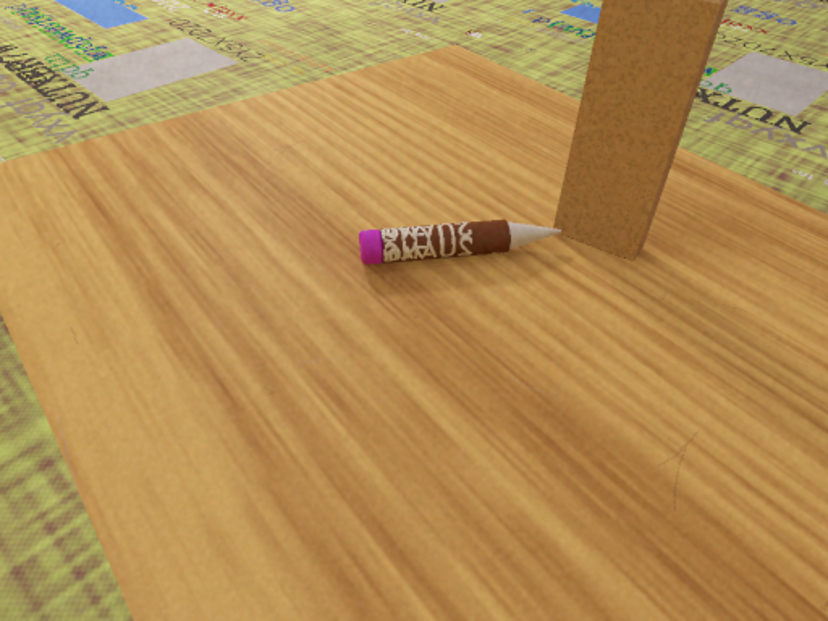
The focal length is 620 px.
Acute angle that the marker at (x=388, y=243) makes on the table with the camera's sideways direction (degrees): 10
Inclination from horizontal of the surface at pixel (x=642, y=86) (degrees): 90
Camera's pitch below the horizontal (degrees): 42
